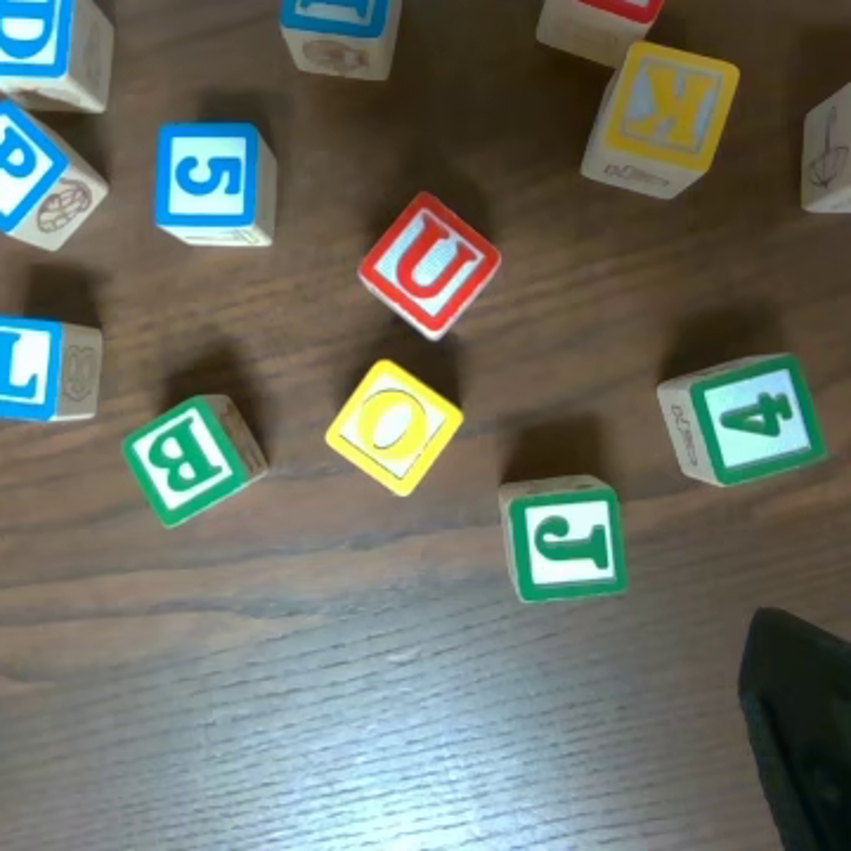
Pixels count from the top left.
To fit around the red-lettered cube at 431,263, the fingers should spread 3.0 centimeters.
From the viewpoint of this photo, the red-lettered cube at 431,263 is 21.8 centimeters away.
